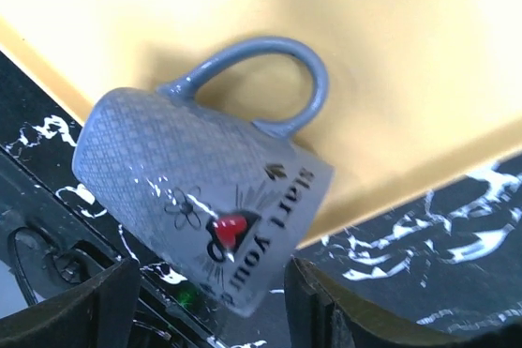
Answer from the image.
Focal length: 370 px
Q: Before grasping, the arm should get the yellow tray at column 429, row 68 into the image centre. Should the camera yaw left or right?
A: Right
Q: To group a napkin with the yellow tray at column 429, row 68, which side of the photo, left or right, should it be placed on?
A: Right
